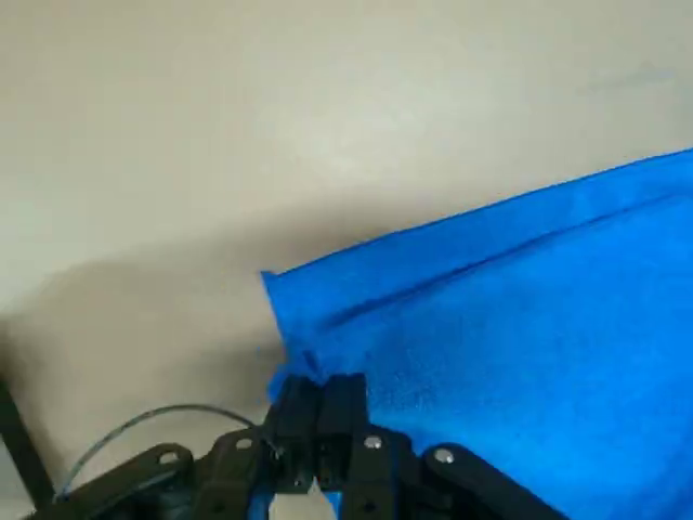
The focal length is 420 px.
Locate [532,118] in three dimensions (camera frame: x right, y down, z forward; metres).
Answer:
(0.089, -0.072, 0.204)

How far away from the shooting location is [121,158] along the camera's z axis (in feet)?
0.71

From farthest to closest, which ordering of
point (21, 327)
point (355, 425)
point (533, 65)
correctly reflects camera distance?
point (21, 327)
point (533, 65)
point (355, 425)

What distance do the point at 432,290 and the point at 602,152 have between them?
0.11 metres

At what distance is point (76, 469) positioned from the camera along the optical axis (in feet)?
0.83

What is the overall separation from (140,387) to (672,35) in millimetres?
328

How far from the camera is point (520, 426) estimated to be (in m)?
0.22

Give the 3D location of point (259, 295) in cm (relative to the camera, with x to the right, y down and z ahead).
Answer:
(-4.9, 1.7, 22.7)

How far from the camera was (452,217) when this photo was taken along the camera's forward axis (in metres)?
0.21

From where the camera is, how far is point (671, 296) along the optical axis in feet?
0.69

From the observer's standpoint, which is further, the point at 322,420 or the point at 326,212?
the point at 326,212

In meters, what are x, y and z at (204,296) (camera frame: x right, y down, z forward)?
(-0.080, 0.017, 0.228)

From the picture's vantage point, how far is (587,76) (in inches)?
7.85

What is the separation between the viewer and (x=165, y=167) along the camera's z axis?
0.710 feet

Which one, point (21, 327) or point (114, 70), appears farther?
point (21, 327)

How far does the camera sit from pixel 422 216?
21.5 centimetres

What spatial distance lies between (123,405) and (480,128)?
0.820 ft

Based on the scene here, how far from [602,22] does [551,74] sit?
0.03m

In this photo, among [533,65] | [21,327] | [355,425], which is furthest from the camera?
[21,327]

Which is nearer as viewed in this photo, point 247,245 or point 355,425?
point 355,425

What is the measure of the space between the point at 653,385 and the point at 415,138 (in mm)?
179

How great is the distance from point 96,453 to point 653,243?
331 millimetres

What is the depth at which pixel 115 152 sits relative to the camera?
21.6cm
